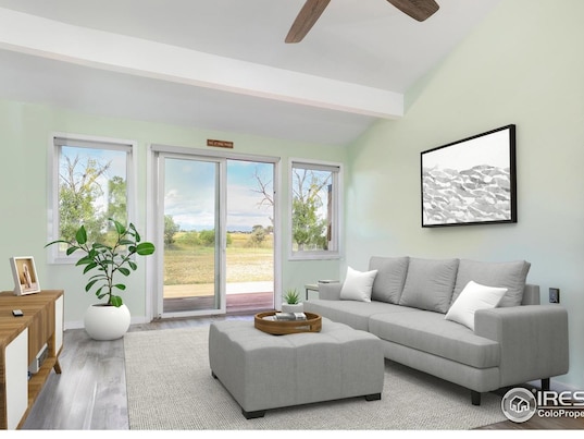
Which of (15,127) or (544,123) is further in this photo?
(15,127)

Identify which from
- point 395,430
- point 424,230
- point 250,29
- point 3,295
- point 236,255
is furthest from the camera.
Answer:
point 236,255

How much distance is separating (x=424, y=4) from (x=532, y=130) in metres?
1.62

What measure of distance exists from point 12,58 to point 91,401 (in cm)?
308

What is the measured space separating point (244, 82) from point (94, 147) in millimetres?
2043

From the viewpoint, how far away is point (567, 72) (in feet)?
11.2

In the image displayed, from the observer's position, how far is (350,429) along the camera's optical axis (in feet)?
8.05

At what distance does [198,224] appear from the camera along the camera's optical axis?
19.0ft

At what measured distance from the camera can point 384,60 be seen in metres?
4.67

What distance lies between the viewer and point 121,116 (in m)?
5.21

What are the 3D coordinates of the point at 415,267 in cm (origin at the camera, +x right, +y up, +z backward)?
(118, -45, -433)

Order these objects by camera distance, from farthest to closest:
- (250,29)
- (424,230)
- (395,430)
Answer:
1. (424,230)
2. (250,29)
3. (395,430)

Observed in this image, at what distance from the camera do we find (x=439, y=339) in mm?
3065

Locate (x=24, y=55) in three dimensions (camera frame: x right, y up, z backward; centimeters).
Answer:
(-237, 146, -397)

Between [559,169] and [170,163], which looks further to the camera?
[170,163]

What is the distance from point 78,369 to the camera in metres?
3.53

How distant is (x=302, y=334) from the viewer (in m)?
2.95

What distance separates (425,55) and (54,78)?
3696 mm

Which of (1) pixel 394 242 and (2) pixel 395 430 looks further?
(1) pixel 394 242

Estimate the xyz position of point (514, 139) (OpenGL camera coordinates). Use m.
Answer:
(1.88, 0.67, -3.83)

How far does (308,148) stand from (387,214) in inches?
62.3

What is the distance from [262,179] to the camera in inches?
249

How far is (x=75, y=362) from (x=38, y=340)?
1.22 meters
